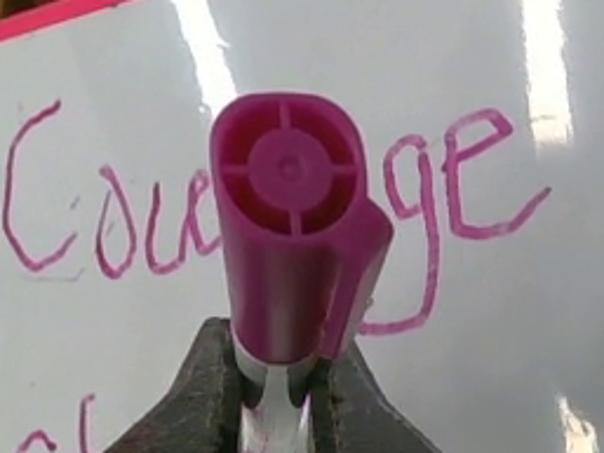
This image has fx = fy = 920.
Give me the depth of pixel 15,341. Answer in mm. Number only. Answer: 267
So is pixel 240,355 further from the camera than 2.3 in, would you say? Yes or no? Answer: Yes.
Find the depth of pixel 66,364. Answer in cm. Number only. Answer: 25.7
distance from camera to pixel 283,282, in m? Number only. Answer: 0.082
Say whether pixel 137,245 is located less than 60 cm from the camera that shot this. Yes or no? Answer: Yes.
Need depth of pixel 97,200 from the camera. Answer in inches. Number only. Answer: 9.7
